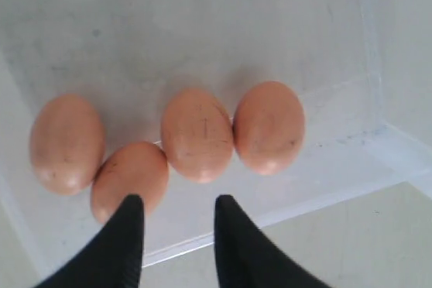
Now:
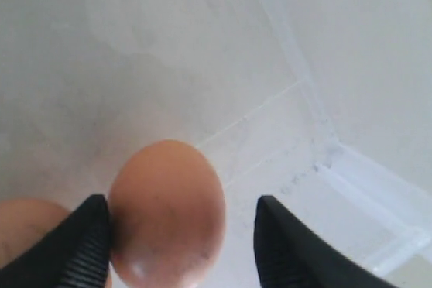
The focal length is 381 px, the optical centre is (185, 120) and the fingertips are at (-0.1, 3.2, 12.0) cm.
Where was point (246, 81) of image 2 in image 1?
[335, 65]
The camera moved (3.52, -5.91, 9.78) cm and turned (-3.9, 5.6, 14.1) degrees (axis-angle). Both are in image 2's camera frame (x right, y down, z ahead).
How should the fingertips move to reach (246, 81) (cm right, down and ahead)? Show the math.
Same point in image 1: (335, 65)
Lens distortion: small
With the camera's turn undone = (335, 65) rotated by (3.9, -5.6, -14.1) degrees = (275, 11)
Parallax in y = 11 - 81 = -70 px
Pixels from centre = 11 - 120 = -109 px
Depth = (focal length · move down - pixels from centre · move ahead) / parallax = (381 · (-5.91) - (-109) · 9.78) / (-70) = (-2251.71 - (-1066.02)) / (-70) = -1185.69 / (-70) = 16.9 cm
Right of the camera = (x - centre x) · depth / focal length = (246 - 185) · 16.9 / 381 = 2.7 cm
Down from the camera = (y - centre y) · depth / focal length = (81 - 120) · 16.9 / 381 = -1.7 cm
From the fingertips = (right, down, depth) - fingertips = (2.7, -1.7, 16.9) - (-0.1, 3.2, 12.0) = (2.8, -4.9, 4.9) cm
If I closed now, would that point be between the fingertips? no
